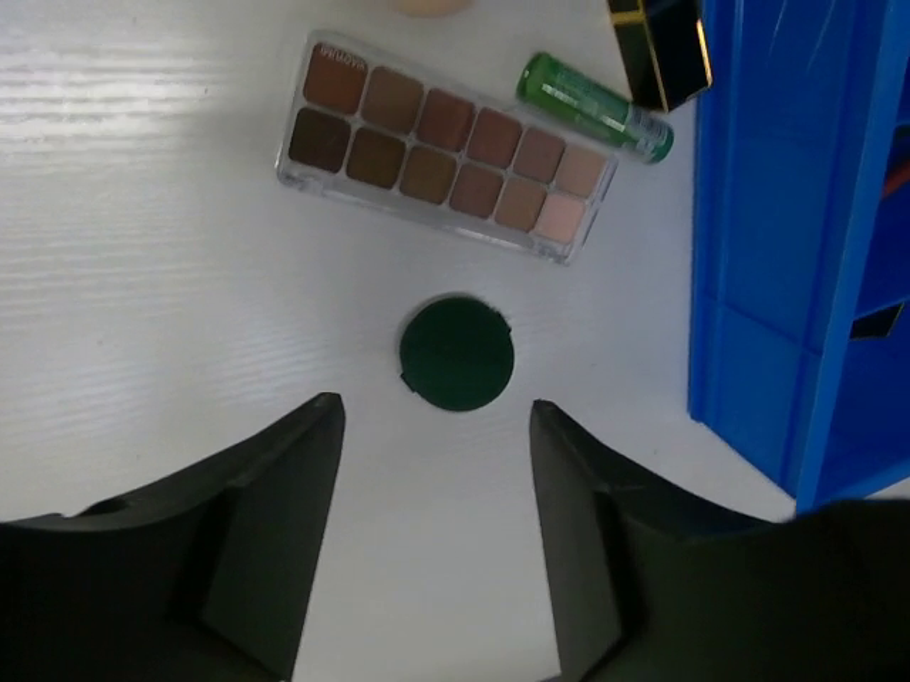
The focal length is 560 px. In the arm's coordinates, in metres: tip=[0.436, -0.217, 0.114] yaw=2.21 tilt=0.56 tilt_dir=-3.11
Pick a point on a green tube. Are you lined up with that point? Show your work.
Green tube: at (595, 107)
Spot straight below the gripper: (363, 294)
Offset right in the image ≈ 0.091 m
Offset up in the image ≈ 0.072 m
Image right, in the arm's axes = (cos(yaw), sin(yaw)) = (cos(2.21), sin(2.21)) = (-0.597, 0.803)
Image up, in the arm's axes = (-sin(yaw), cos(yaw)) = (-0.803, -0.597)
Move = offset right * image right + offset up * image up = 0.091 * (-0.597, 0.803) + 0.072 * (-0.803, -0.597) = (-0.112, 0.030) m
New position = tip + move = (0.436, -0.217) + (-0.112, 0.030) = (0.324, -0.187) m
Distance to move = sqrt((-0.112)^2 + 0.030^2) = 0.116 m
Lined up (within 0.02 m)? 0.116 >= 0.02, so no
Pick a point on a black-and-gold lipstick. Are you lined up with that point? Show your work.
Black-and-gold lipstick: at (661, 50)
Spot straight below the gripper: (363, 294)
Offset right in the image ≈ 0.112 m
Offset up in the image ≈ 0.092 m
Image right, in the arm's axes = (cos(yaw), sin(yaw)) = (cos(2.21), sin(2.21)) = (-0.597, 0.803)
Image up, in the arm's axes = (-sin(yaw), cos(yaw)) = (-0.803, -0.597)
Move = offset right * image right + offset up * image up = 0.112 * (-0.597, 0.803) + 0.092 * (-0.803, -0.597) = (-0.141, 0.035) m
New position = tip + move = (0.436, -0.217) + (-0.141, 0.035) = (0.295, -0.182) m
Distance to move = sqrt((-0.141)^2 + 0.035^2) = 0.145 m
Lined up (within 0.02 m)? 0.145 >= 0.02, so no
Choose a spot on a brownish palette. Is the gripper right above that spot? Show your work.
Brownish palette: at (448, 149)
Spot straight below the gripper: (363, 294)
Offset right in the image ≈ 0.035 m
Offset up in the image ≈ 0.057 m
Image right, in the arm's axes = (cos(yaw), sin(yaw)) = (cos(2.21), sin(2.21)) = (-0.597, 0.803)
Image up, in the arm's axes = (-sin(yaw), cos(yaw)) = (-0.803, -0.597)
Move = offset right * image right + offset up * image up = 0.035 * (-0.597, 0.803) + 0.057 * (-0.803, -0.597) = (-0.067, -0.006) m
New position = tip + move = (0.436, -0.217) + (-0.067, -0.006) = (0.369, -0.223) m
Distance to move = sqrt((-0.067)^2 + (-0.006)^2) = 0.067 m
Lined up (within 0.02 m)? 0.067 >= 0.02, so no
